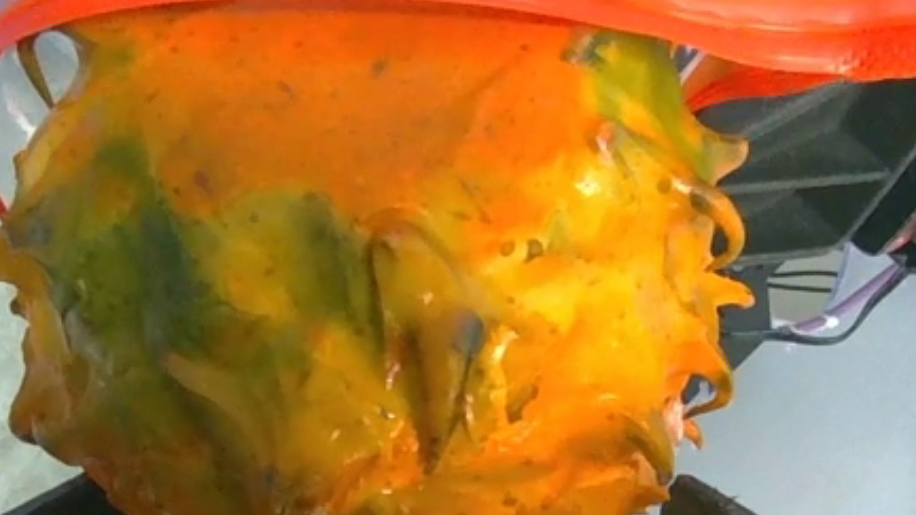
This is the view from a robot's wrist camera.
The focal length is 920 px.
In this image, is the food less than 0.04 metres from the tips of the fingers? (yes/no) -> No.
